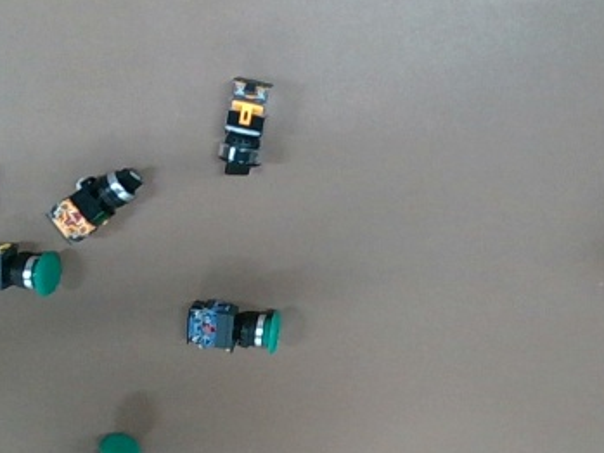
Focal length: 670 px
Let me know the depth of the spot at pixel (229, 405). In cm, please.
Its depth is about 62.1 cm.

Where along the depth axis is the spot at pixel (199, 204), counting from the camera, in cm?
It's roughly 57.9 cm from the lens.

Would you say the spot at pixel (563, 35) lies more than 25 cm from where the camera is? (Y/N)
Y

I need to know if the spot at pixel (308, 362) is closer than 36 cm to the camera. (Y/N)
N

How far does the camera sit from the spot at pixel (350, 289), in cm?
59.1 cm or so.

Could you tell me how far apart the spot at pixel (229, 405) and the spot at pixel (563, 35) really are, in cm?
I'd say 43.3 cm.

